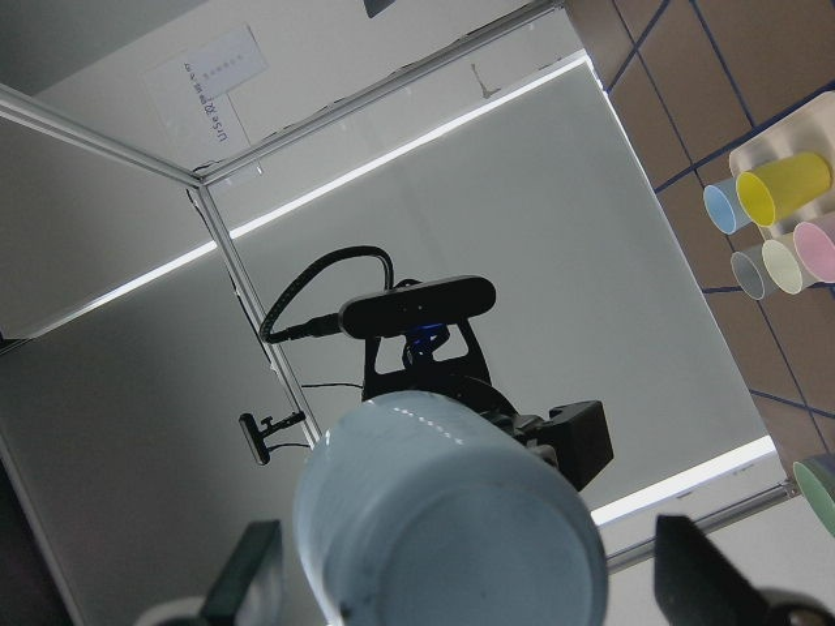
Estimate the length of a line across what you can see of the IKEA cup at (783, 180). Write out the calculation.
True size ≈ 6.6 cm
Edges: (776, 161), (795, 211)
Size in the image = √((795 − 776)² + (211 − 161)²) = 53 px
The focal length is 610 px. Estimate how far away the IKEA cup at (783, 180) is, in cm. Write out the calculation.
Distance from the camera = focal length × true size ÷ size in the image = 610 × 6.6 ÷ 53 = 76.0 cm
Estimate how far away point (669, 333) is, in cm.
244.4
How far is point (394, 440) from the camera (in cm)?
15.9
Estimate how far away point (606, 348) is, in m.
2.473
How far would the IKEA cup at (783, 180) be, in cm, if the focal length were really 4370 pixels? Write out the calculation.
Distance from the camera = focal length × true size ÷ size in the image = 4370 × 6.6 ÷ 53 = 544.2 cm
